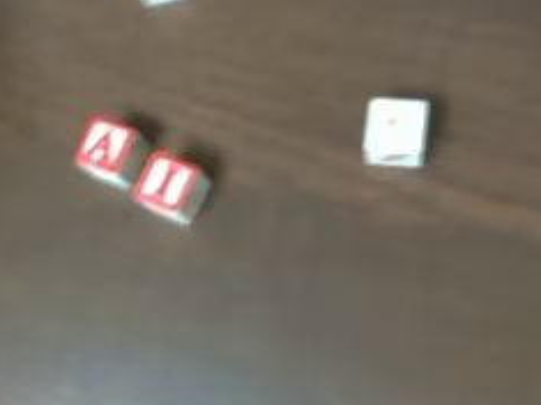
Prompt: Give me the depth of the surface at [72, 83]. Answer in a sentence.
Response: Measured from the camera, the surface at [72, 83] is 498 mm away.

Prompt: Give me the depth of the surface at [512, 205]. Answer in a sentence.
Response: Measured from the camera, the surface at [512, 205] is 427 mm away.

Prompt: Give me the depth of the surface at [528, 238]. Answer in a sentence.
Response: Measured from the camera, the surface at [528, 238] is 420 mm away.

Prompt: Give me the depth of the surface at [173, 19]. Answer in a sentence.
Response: Measured from the camera, the surface at [173, 19] is 498 mm away.

